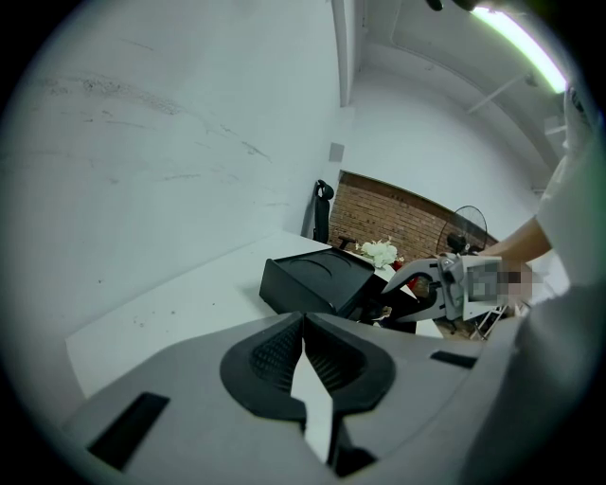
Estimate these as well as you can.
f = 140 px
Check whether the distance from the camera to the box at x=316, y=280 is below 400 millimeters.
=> Yep
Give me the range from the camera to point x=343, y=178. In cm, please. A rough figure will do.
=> 177 centimeters
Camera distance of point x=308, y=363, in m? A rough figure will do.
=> 0.16 meters
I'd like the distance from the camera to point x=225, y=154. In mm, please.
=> 260 millimeters
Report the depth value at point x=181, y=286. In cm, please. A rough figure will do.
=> 21 centimeters
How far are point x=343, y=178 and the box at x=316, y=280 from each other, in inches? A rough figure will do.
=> 73 inches
